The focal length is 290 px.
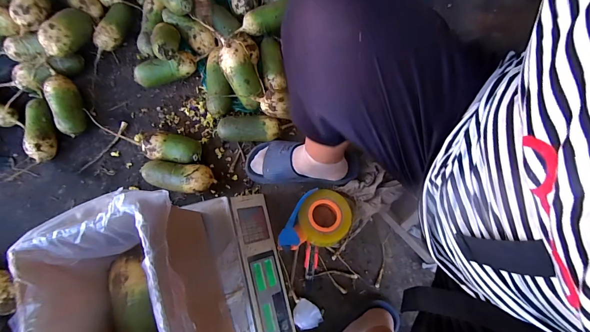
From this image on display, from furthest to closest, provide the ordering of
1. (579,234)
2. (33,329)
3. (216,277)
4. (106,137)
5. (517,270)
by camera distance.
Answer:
1. (106,137)
2. (216,277)
3. (33,329)
4. (517,270)
5. (579,234)

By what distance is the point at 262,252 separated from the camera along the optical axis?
655mm

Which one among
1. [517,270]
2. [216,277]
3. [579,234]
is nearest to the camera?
[579,234]

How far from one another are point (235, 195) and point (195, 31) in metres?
0.423

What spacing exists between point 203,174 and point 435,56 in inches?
20.37

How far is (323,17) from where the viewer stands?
1.026 feet

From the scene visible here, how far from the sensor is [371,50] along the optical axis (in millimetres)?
334

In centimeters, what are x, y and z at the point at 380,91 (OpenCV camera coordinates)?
(10.4, -9.1, 35.7)

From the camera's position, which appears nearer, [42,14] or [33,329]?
[33,329]

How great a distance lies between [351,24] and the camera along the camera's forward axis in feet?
1.042

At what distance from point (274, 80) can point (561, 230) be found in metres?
0.629

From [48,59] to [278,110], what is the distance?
1.862 ft

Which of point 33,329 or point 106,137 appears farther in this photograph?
point 106,137

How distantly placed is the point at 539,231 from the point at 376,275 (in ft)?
1.592

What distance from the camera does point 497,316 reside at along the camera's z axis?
0.317 meters

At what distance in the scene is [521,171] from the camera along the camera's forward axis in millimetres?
255

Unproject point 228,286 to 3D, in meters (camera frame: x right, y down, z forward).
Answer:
(-0.131, 0.239, 0.579)

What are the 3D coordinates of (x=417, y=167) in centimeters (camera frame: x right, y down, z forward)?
(15.4, 0.2, 36.8)

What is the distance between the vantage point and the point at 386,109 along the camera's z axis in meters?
0.364

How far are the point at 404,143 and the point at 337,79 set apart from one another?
118mm

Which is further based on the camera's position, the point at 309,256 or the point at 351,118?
the point at 309,256

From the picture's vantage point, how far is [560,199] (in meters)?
0.200

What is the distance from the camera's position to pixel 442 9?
2.729 ft
